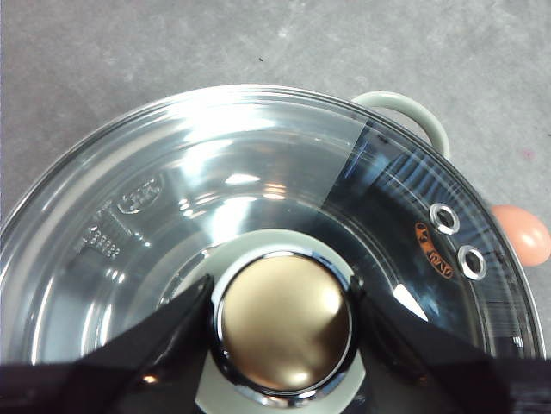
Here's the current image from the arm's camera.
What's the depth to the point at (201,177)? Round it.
approx. 22 centimeters

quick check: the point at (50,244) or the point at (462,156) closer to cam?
the point at (50,244)

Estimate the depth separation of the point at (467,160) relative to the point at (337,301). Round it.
approx. 25 centimeters

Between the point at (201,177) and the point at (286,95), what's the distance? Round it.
approx. 7 centimeters

